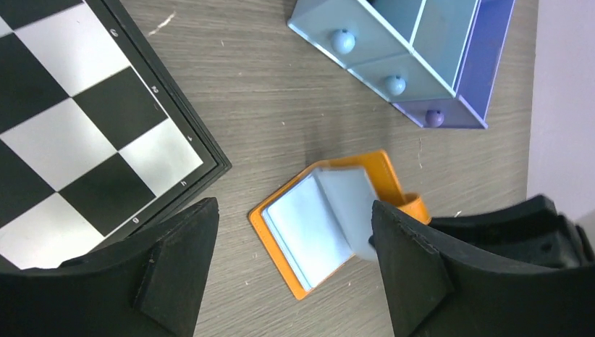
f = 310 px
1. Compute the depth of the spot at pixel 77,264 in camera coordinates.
2.9in
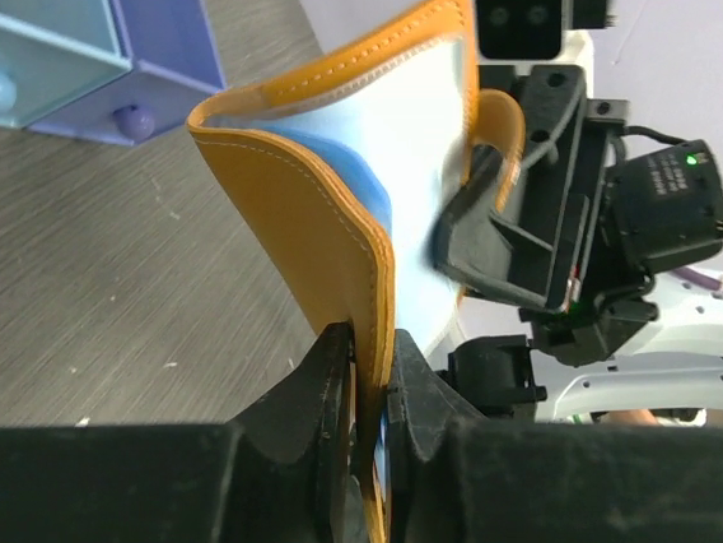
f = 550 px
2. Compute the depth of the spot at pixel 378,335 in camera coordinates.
4.6in
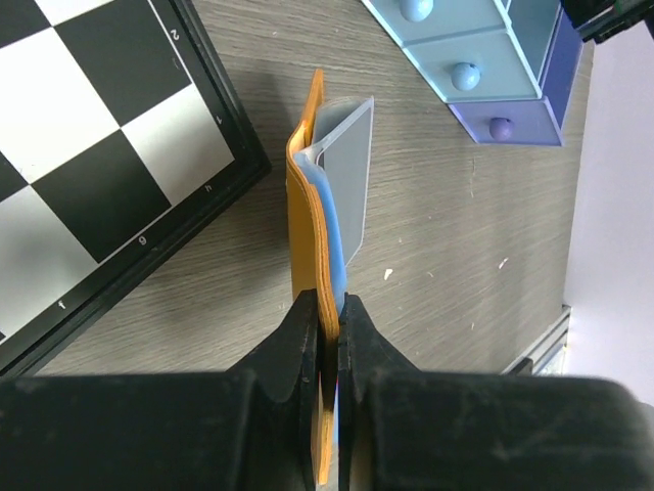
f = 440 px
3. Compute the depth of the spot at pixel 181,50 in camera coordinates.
6.7in
